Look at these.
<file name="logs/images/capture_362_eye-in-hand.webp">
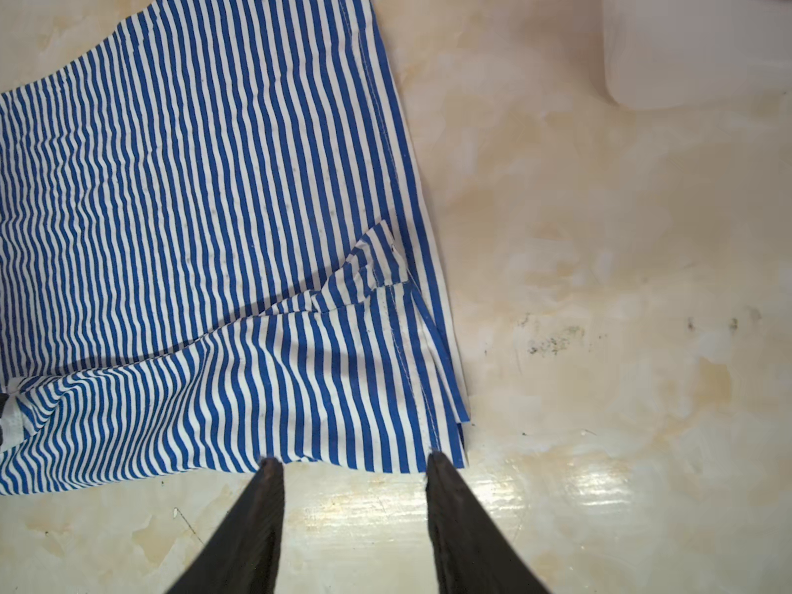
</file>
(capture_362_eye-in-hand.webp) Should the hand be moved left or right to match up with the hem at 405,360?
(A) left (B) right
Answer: (B)
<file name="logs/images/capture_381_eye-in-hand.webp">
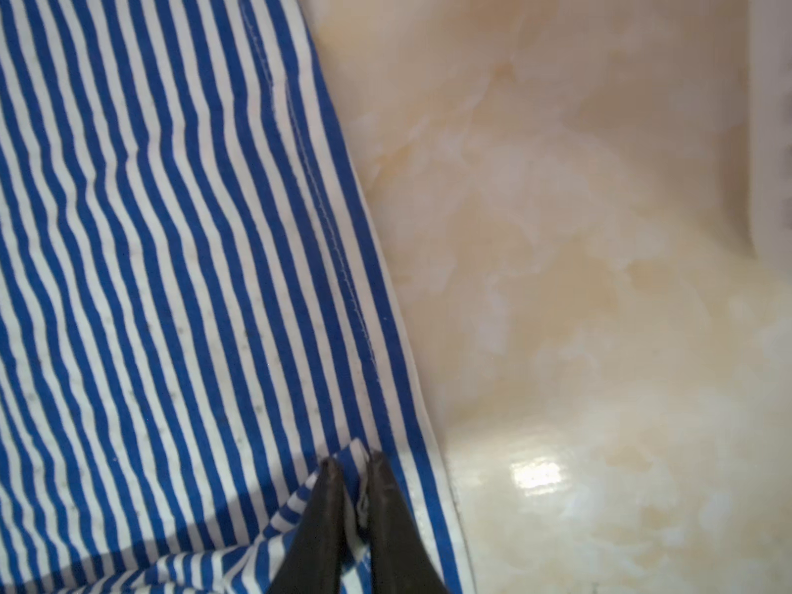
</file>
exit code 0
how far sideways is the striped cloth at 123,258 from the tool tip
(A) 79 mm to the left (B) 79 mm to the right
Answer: (A)
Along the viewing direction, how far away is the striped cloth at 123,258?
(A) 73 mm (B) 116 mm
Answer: (B)
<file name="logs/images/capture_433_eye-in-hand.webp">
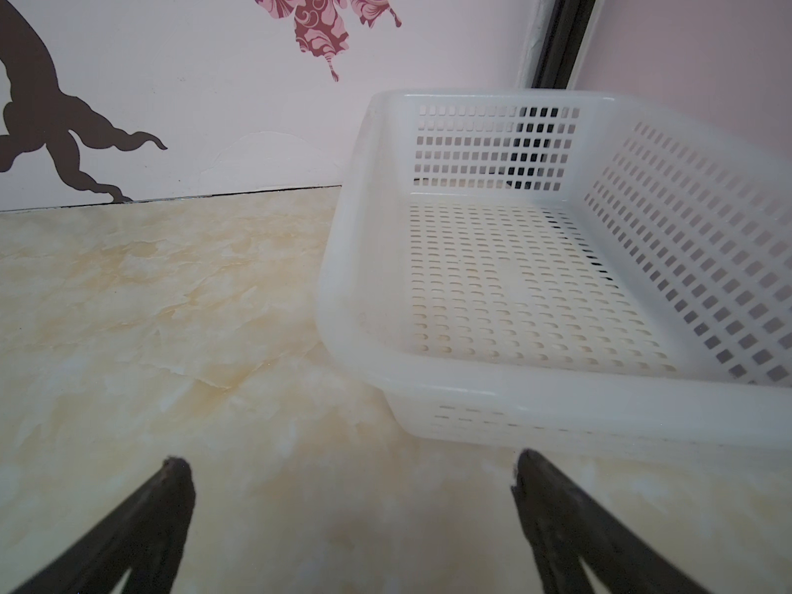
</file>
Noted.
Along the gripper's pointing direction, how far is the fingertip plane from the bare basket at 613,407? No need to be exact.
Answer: 6 mm.
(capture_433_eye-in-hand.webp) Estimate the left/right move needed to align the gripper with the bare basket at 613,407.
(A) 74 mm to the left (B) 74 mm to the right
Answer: (B)
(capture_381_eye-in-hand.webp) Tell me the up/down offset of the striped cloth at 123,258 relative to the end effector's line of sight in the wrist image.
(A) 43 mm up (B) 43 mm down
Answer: (A)
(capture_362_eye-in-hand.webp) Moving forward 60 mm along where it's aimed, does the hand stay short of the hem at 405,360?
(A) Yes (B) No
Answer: (A)
